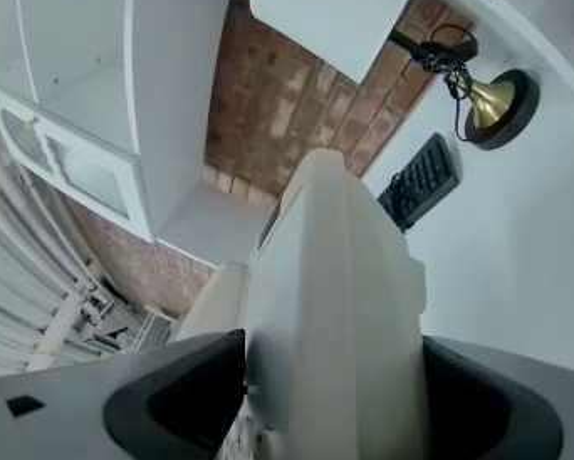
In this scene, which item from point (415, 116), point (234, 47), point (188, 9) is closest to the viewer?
point (188, 9)

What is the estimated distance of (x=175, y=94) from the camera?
438 mm

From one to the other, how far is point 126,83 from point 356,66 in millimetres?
326

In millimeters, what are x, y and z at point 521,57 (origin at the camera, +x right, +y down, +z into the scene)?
(318, -243, 220)

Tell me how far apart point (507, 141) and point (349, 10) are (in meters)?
0.259

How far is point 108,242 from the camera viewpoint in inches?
74.46

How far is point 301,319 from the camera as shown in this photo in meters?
0.062

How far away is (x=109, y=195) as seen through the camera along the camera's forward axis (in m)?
0.583

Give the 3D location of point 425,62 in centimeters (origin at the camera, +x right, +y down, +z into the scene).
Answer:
(17.6, -22.3, 26.6)

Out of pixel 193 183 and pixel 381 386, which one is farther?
pixel 193 183

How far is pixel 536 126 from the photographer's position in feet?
0.675

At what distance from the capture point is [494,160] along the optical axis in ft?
0.887

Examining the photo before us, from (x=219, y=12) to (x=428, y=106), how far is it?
441 millimetres

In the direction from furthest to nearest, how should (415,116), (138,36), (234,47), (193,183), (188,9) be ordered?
(193,183)
(234,47)
(415,116)
(188,9)
(138,36)

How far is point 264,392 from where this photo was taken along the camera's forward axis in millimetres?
71

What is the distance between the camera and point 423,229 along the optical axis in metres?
0.392

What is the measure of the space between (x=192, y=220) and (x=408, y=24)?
0.717 metres

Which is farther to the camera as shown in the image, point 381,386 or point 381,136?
point 381,136

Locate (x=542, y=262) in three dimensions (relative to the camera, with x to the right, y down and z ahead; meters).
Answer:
(0.234, 0.034, 0.165)

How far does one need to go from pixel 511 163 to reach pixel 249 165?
69.4 cm

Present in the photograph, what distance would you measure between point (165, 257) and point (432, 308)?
1.684 m

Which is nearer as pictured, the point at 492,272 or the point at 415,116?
the point at 492,272

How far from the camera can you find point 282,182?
804mm
